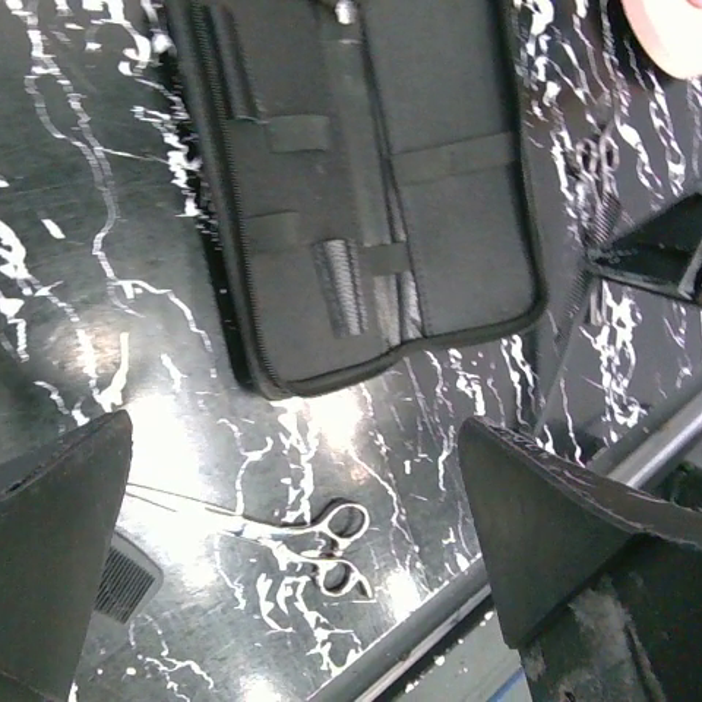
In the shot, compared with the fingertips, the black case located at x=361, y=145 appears higher.
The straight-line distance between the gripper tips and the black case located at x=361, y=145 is 231 millimetres.
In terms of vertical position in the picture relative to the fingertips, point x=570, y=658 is further down.
